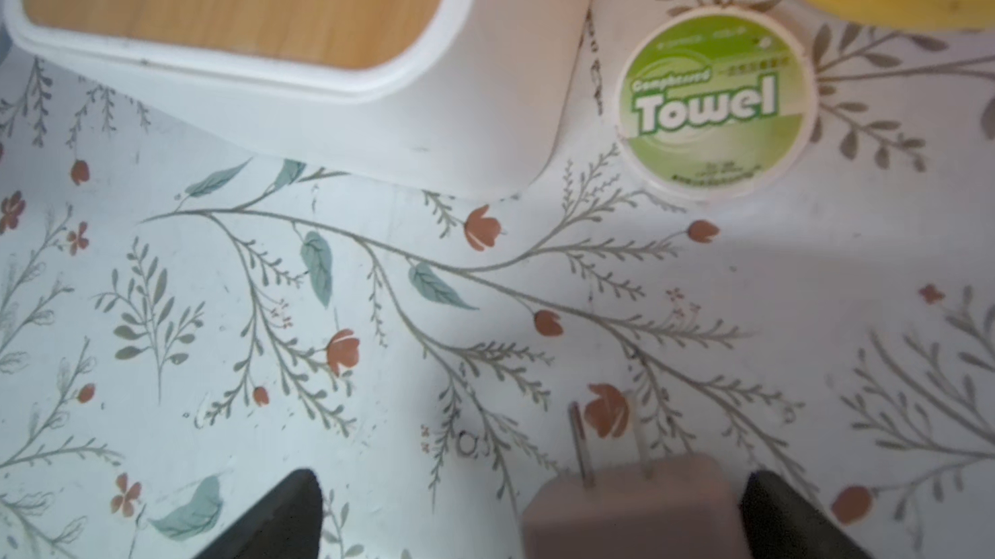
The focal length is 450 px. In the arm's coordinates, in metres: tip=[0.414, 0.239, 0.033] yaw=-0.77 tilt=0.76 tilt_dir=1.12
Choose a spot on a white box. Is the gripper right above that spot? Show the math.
White box: pixel (451, 128)
Spot straight below the gripper: (550, 486)
Gap right in the picture: about -0.008 m
Gap up in the picture: about 0.066 m
Picture right, in the arm's axes = (cos(yaw), sin(yaw)) = (cos(-0.77), sin(-0.77)) = (0.718, -0.696)
Picture up, in the arm's axes = (-sin(yaw), cos(yaw)) = (0.696, 0.718)
Move = gap right * picture right + gap up * picture up = -0.008 * (0.718, -0.696) + 0.066 * (0.696, 0.718) = (0.040, 0.053) m
New position = tip + move = (0.414, 0.239) + (0.040, 0.053) = (0.454, 0.292) m
Distance to move = sqrt(0.040^2 + 0.053^2) = 0.066 m
Lined up (within 0.02 m)? 0.066 >= 0.02, so no
